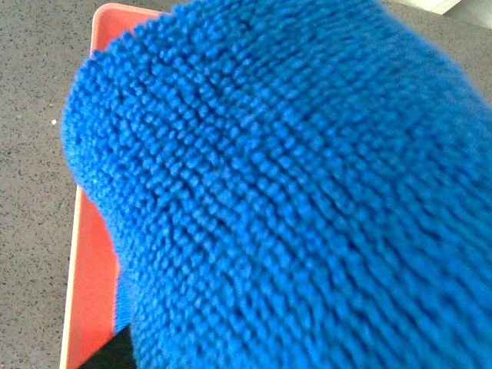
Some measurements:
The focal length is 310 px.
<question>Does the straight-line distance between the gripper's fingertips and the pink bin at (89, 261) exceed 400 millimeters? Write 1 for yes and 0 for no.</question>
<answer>0</answer>
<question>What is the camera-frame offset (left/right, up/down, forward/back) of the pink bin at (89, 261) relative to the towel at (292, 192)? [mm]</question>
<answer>124 millimeters left, 53 millimeters down, 160 millimeters forward</answer>
